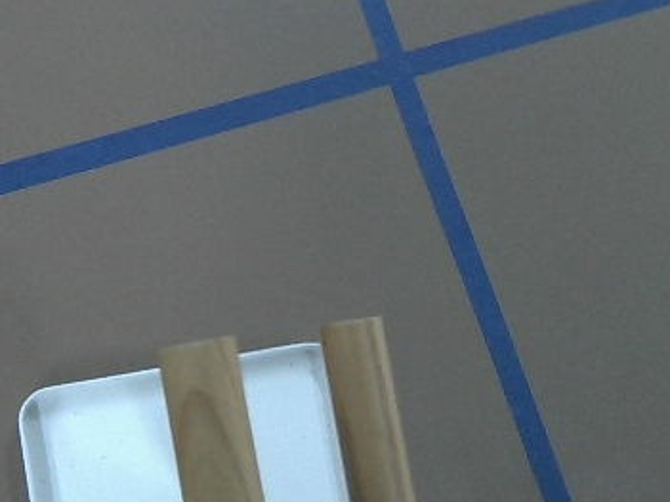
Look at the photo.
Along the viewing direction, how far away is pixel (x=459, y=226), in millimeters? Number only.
332
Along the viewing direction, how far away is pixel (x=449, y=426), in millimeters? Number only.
317
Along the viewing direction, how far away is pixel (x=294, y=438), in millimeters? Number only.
297
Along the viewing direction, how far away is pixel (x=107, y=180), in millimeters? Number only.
294
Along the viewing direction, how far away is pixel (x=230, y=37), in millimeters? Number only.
317
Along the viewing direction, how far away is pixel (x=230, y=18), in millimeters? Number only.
319
